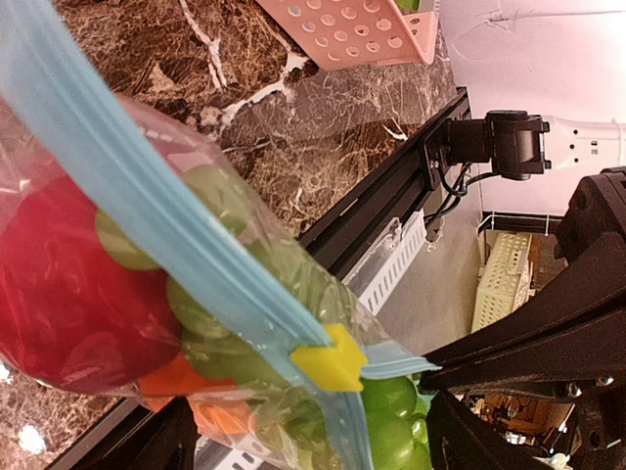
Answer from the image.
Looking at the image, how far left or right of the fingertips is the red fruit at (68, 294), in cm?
5.2 cm left.

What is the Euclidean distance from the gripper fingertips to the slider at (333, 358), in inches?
Approximately 1.6 in.

